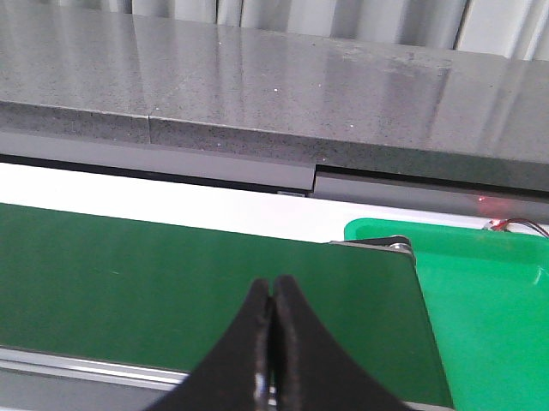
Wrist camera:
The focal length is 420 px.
Query: Between the spot at pixel (102, 124) and the spot at pixel (437, 30), which is further from where the shot was taken? Answer in a sentence.
Result: Comparing the spot at pixel (437, 30) with the spot at pixel (102, 124), the object at greater depth is the spot at pixel (437, 30).
Query: Which one's further back, the spot at pixel (111, 252) or the spot at pixel (275, 350)? Answer in a sentence.
Result: Comparing the spot at pixel (275, 350) and the spot at pixel (111, 252), the more distant object is the spot at pixel (111, 252).
Query: Order the spot at pixel (328, 397) and the spot at pixel (113, 271) by distance to the camera: which is closest? Answer in a sentence.
Result: Of the spot at pixel (113, 271) and the spot at pixel (328, 397), the one nearer the lens is the spot at pixel (328, 397).
Query: Is the spot at pixel (67, 221) at less than 20 in from the camera? Reply YES or NO.
Result: YES
Query: Please determine how far apart the spot at pixel (113, 271) and the spot at pixel (67, 221) are. Round it. Answer in a sentence.
Result: Measured point to point, the spot at pixel (113, 271) and the spot at pixel (67, 221) are 3 in apart.
